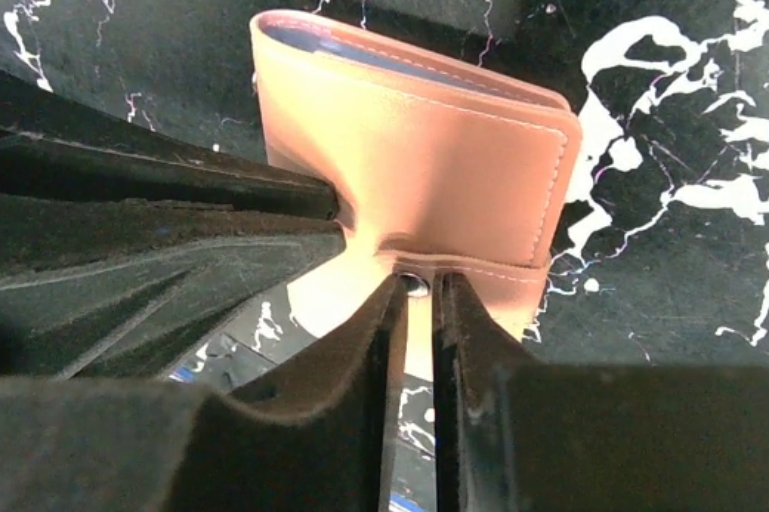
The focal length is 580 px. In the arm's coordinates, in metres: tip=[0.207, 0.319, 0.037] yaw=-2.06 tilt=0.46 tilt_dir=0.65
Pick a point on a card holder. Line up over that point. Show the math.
Card holder: pixel (445, 156)
Going straight down, the gripper lands at: (421, 280)
Error right in the image ≈ 0.005 m
Error up in the image ≈ 0.038 m
Image right, in the arm's axes = (cos(yaw), sin(yaw)) = (cos(-2.06), sin(-2.06)) = (-0.470, -0.883)
Image up, in the arm's axes = (-sin(yaw), cos(yaw)) = (0.883, -0.470)
Move = error right × image right + error up × image up = 0.005 × (-0.470, -0.883) + 0.038 × (0.883, -0.470) = (0.031, -0.022) m
Target = tip + move = (0.207, 0.319) + (0.031, -0.022) = (0.238, 0.297) m
Distance to move = √(0.031² + (-0.022)²) = 0.038 m
Lined up already (within 0.02 m)? 0.038 ≥ 0.02, so no
